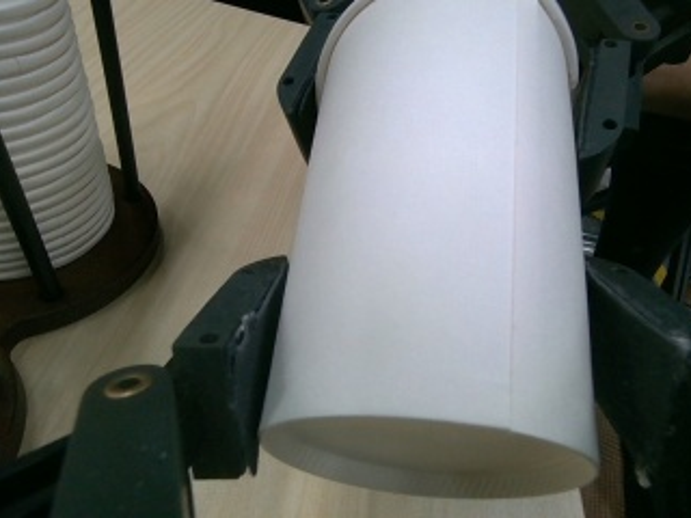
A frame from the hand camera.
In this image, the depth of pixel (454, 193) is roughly 7 centimetres.
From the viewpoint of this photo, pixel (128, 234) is 22 centimetres away.
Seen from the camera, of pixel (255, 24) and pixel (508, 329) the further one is pixel (255, 24).
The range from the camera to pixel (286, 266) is 9 centimetres.
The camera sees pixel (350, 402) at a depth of 6 centimetres.
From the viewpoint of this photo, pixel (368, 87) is 9 centimetres away.
